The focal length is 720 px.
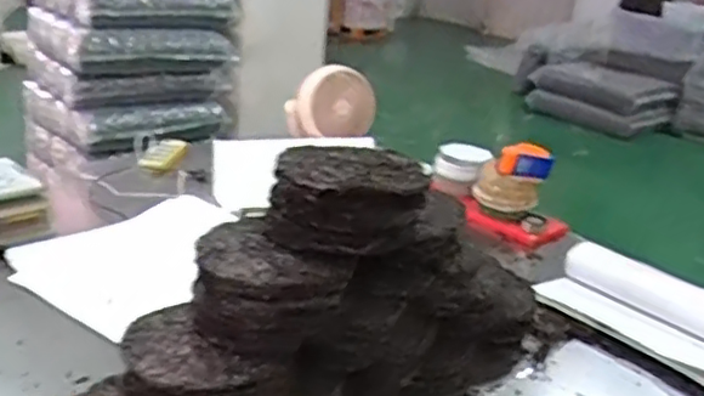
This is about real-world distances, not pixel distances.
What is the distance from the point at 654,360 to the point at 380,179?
33.60 inches

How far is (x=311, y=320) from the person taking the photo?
2.984 feet

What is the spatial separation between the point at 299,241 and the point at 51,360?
0.569 m

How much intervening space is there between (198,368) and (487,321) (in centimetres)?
63.8

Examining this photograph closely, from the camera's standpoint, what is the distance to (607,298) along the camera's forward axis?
1631 millimetres

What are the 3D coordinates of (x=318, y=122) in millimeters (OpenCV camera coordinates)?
(-97, -221, 2110)

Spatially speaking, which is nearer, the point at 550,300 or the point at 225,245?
the point at 225,245

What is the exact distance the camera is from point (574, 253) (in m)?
1.718

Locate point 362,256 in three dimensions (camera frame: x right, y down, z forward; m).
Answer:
(0.014, 0.077, 0.947)

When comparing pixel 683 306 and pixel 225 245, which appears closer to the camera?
pixel 225 245

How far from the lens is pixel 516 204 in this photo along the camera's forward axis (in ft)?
6.301

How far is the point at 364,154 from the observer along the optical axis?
1.030m

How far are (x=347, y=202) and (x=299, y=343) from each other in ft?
0.620

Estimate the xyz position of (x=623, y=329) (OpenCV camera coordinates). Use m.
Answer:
(0.587, 0.285, 1.565)

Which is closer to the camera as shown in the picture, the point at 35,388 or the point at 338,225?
the point at 338,225

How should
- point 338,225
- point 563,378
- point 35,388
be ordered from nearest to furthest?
point 338,225 → point 35,388 → point 563,378

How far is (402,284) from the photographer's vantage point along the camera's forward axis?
103.1 cm

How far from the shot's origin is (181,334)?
0.912m

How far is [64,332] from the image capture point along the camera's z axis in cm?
129.1

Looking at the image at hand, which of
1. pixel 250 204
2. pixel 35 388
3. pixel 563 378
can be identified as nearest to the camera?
pixel 35 388

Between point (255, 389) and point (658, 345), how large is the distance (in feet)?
3.350

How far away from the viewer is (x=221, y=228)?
3.239ft

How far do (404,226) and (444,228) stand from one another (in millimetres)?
92
